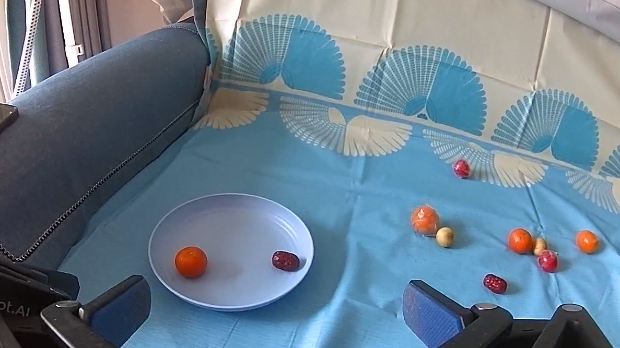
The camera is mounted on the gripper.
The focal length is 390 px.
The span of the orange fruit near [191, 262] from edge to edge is 1.5 inches.
